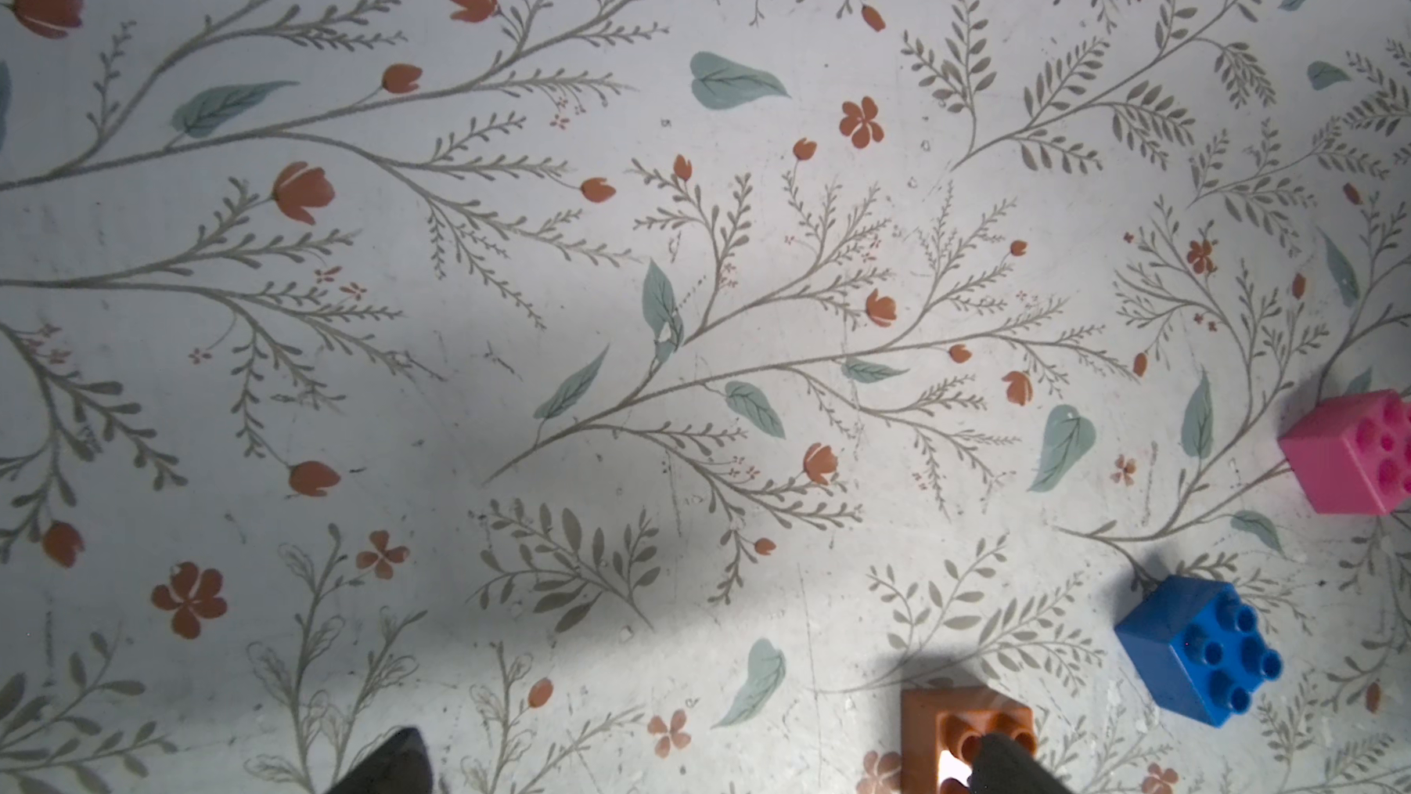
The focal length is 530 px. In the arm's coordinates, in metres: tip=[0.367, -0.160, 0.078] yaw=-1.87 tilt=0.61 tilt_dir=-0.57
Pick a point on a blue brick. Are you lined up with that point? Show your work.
Blue brick: at (1193, 643)
Going straight down, the gripper lands at: (678, 670)
Gap right in the image ~ 0.159 m
Gap up in the image ~ 0.005 m
Image right, in the arm's axes = (cos(yaw), sin(yaw)) = (cos(-1.87), sin(-1.87)) = (-0.295, -0.956)
Image up, in the arm's axes = (-sin(yaw), cos(yaw)) = (0.956, -0.295)
Move = gap right * image right + gap up * image up = 0.159 * (-0.295, -0.956) + 0.005 * (0.956, -0.295) = (-0.042, -0.153) m
Target = tip + move = (0.367, -0.160) + (-0.042, -0.153) = (0.325, -0.313) m
Distance to move = sqrt((-0.042)**2 + (-0.153)**2) = 0.159 m
Lined up (within 0.02 m)? 0.159 >= 0.02, so no
